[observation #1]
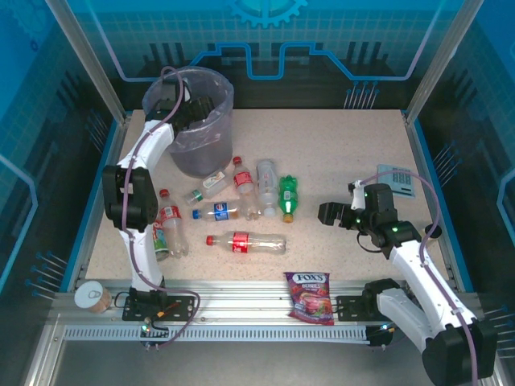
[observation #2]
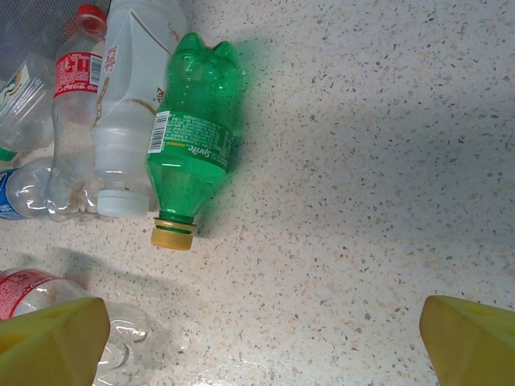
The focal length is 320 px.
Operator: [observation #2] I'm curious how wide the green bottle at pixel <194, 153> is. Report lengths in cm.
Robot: About 5.8 cm.
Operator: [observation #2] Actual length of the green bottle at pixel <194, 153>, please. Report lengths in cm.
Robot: About 14.9 cm.
